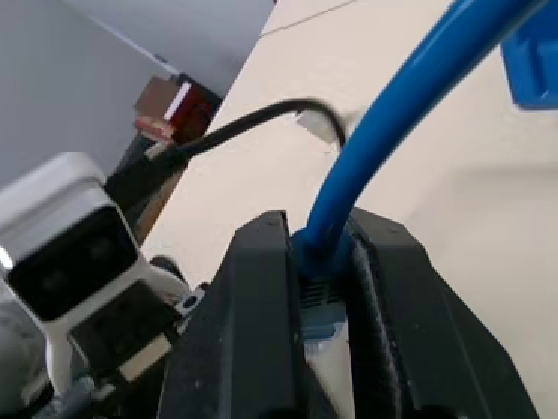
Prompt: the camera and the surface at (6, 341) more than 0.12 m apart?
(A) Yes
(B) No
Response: (A) Yes

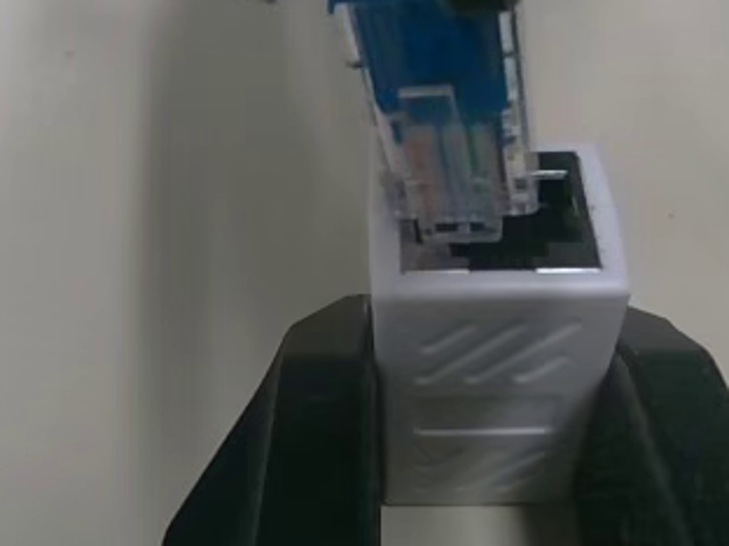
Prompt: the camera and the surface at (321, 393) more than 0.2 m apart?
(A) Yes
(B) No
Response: (B) No

